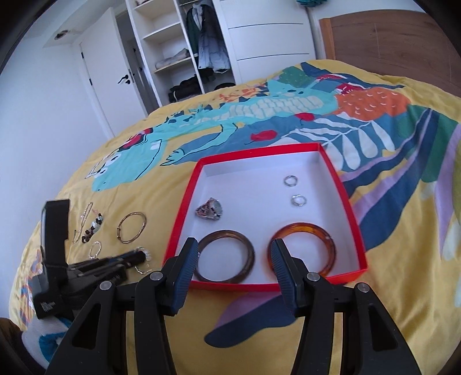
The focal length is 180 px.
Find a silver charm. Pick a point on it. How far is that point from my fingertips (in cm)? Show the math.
Where the fingertips would meet: pixel (236, 246), depth ≈ 12.9 cm
Silver charm: pixel (210, 210), depth ≈ 24.4 cm
Ahead = object depth - fingertip depth = 24.4 - 12.9 = 11.5 cm
Right of the fingertips ≈ -3.5 cm
Down from the fingertips ≈ -1.8 cm
Total distance = √(ahead² + right² + down²) = √(11.5² + (-3.5)² + (-1.8)²) = 12.2 cm
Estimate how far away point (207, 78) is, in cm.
130.8
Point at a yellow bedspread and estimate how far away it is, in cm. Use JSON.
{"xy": [380, 141], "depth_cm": 25.8}
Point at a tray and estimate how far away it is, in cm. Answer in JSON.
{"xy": [245, 180], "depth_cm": 28.6}
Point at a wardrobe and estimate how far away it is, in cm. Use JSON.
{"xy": [253, 51], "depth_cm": 104.6}
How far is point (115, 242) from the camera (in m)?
0.264
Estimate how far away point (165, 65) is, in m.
1.151
